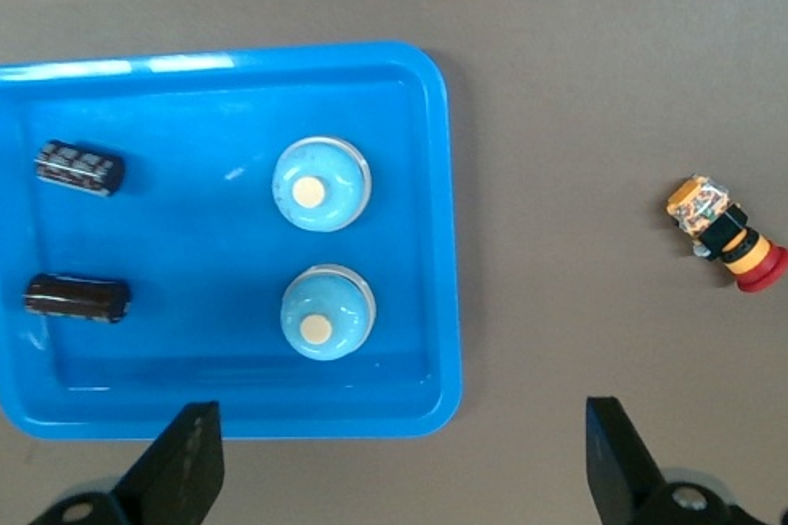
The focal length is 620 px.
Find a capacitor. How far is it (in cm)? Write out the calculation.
Location: (77, 296)
Endpoints: (24, 294), (126, 302)
Size in pixels = √((126 − 24)² + (302 − 294)²) = 102 px
Actual size ≈ 6.8 cm
Depth = focal length × actual size / size in pixels = 620 × 6.8 / 102 = 41.3 cm
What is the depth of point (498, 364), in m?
0.44
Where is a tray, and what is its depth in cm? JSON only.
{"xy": [444, 199], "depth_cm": 39.4}
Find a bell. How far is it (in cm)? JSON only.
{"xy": [322, 186], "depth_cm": 38.5}
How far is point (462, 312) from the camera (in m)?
0.44
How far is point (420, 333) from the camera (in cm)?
43.8
